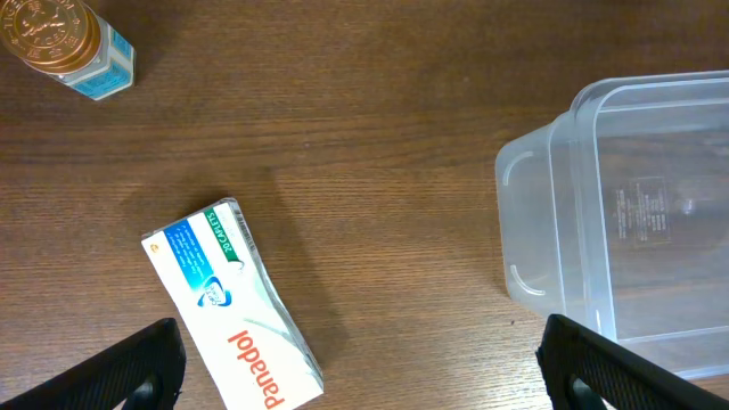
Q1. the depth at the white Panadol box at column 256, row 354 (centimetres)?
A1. 19.5cm

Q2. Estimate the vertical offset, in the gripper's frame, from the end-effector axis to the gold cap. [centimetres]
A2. up 7.1cm

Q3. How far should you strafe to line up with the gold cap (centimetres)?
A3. left 14.6cm

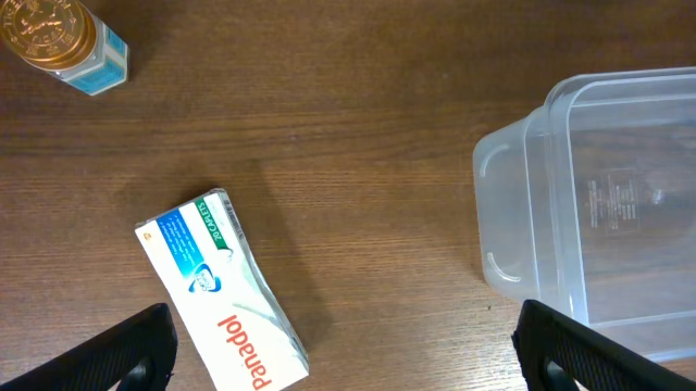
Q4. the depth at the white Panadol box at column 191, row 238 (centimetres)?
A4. 19.1cm

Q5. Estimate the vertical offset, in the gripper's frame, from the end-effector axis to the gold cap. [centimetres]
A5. up 7.0cm

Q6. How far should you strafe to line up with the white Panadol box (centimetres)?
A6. left 8.5cm

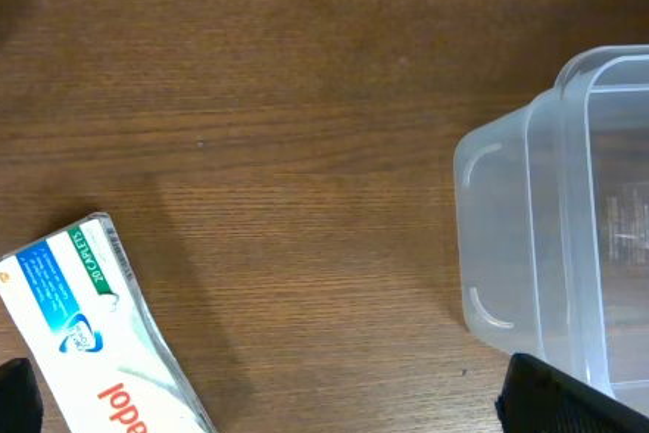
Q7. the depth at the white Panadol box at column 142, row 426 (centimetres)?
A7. 19.7cm

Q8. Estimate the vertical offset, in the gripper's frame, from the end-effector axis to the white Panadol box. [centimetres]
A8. down 9.4cm

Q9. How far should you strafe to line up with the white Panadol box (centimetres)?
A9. left 5.5cm

